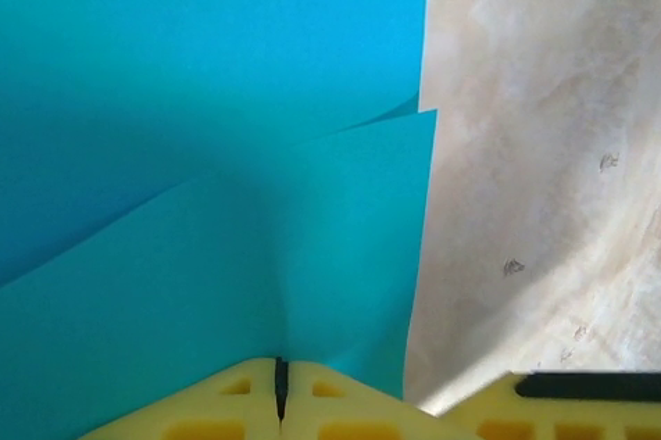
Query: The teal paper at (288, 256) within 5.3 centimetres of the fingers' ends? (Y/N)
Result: Y
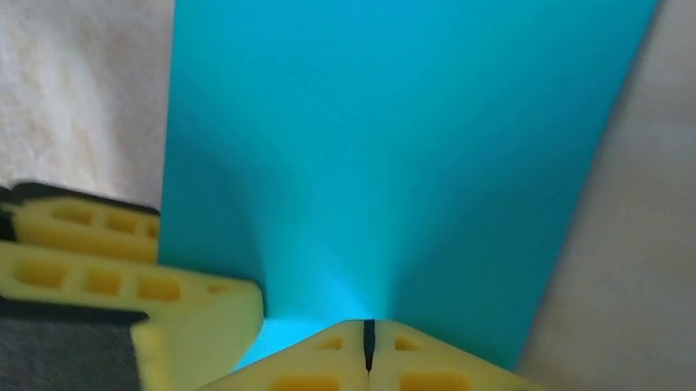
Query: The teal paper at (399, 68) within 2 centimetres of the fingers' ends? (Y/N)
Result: N
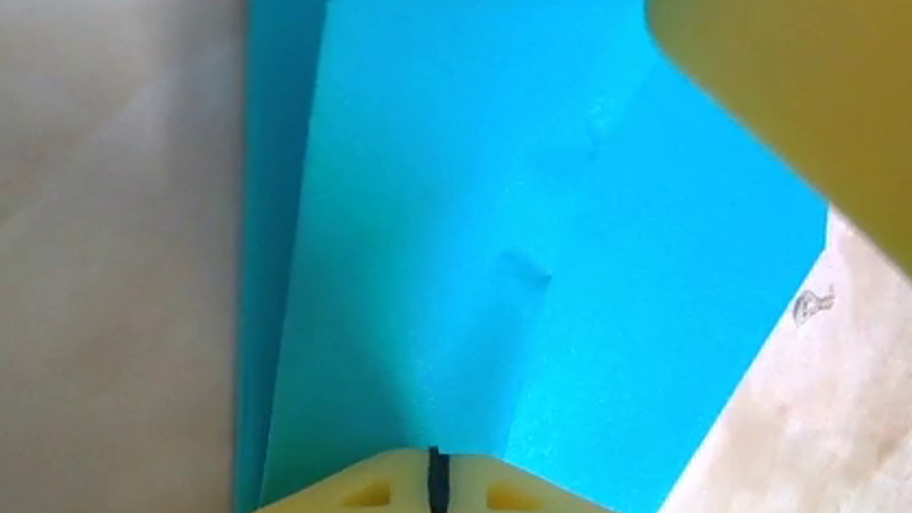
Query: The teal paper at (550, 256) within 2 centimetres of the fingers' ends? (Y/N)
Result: N
